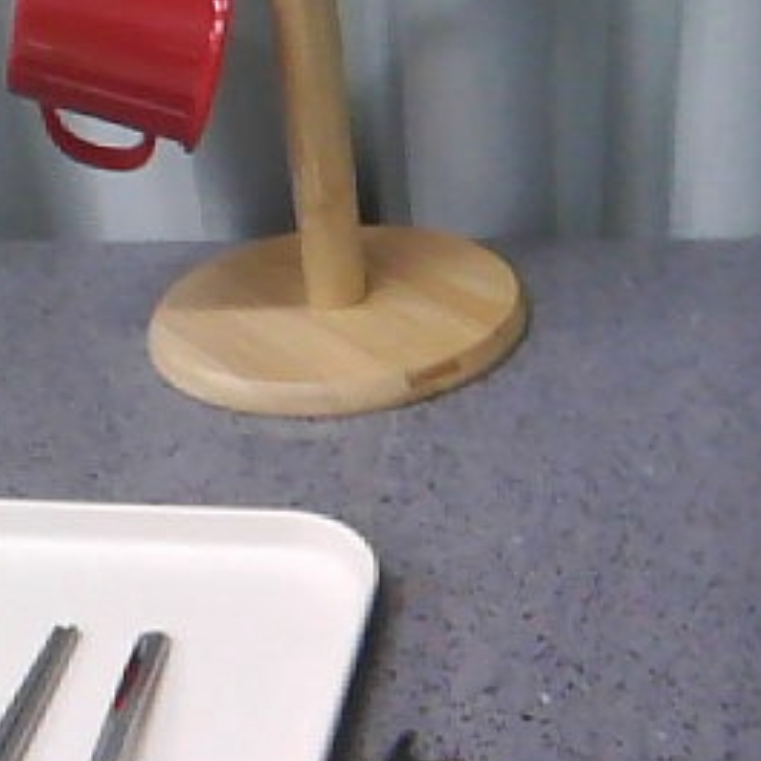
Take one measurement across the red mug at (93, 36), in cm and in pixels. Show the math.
Physical size ≈ 6.6 cm
Opposite edges: (15, 19), (220, 64)
Size in the image = √((220 − 15)² + (64 − 19)²) = 210 px
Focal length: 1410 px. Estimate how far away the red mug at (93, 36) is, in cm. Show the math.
Depth = focal length × physical size ÷ size in the image = 1410 × 6.6 ÷ 210 = 44.3 cm
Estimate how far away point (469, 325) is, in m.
0.531
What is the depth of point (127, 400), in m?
0.524
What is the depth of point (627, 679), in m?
0.377
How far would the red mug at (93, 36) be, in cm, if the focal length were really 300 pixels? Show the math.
Depth = focal length × physical size ÷ size in the image = 300 × 6.6 ÷ 210 = 9.4 cm
